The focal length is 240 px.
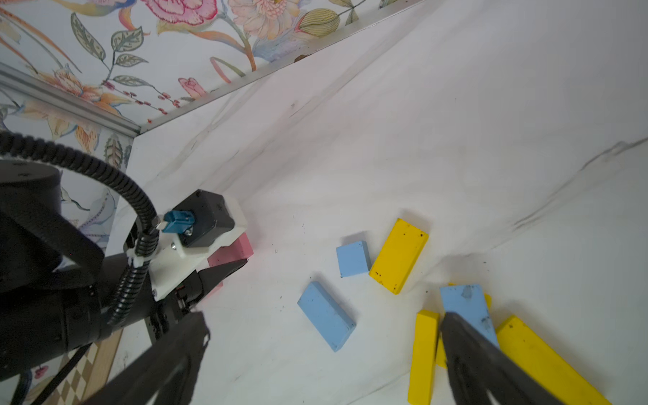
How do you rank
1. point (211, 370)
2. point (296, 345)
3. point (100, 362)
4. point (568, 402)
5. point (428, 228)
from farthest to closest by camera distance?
1. point (100, 362)
2. point (211, 370)
3. point (296, 345)
4. point (428, 228)
5. point (568, 402)

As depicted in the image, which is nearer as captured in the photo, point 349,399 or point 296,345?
point 349,399

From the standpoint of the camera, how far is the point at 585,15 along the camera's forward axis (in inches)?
8.45

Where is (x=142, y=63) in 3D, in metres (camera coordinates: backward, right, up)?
(-0.454, -0.354, 0.254)

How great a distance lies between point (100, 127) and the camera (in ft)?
1.938

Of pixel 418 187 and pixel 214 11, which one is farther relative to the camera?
pixel 214 11

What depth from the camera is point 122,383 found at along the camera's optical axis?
64 millimetres

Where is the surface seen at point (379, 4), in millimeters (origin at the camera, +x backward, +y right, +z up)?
(-348, 83, 275)

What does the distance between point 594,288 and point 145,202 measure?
0.314 metres

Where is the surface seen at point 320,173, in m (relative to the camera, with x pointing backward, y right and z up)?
(-0.312, -0.005, 0.036)

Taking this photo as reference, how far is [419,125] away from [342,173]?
0.100 m

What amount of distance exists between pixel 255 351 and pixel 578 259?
32.4cm

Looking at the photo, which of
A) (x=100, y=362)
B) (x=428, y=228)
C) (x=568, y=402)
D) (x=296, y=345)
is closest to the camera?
(x=568, y=402)

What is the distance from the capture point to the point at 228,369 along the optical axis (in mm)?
313

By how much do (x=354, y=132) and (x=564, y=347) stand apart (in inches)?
10.05

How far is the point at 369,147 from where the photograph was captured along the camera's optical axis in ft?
0.944

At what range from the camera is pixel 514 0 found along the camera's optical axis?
9.68 inches

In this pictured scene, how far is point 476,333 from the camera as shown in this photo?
8.1 centimetres

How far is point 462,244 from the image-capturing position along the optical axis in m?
0.222

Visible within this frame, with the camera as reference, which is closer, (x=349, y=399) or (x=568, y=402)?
(x=568, y=402)

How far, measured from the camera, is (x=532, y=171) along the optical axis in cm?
20.9

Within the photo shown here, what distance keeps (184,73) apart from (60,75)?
265mm

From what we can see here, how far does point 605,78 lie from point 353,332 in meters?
0.303
